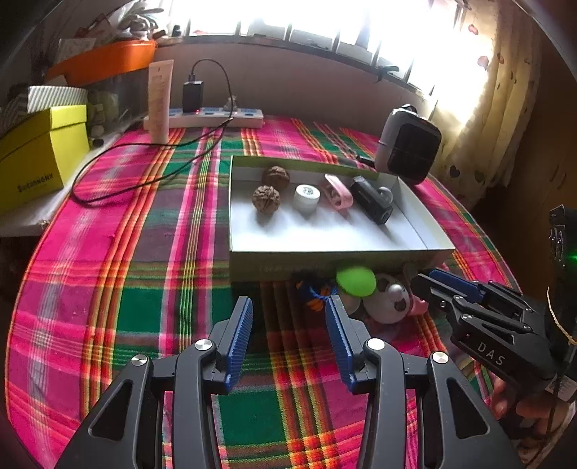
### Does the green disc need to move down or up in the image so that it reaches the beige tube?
up

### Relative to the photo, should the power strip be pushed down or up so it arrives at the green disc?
down

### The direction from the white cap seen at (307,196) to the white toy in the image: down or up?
down

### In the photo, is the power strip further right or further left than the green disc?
left

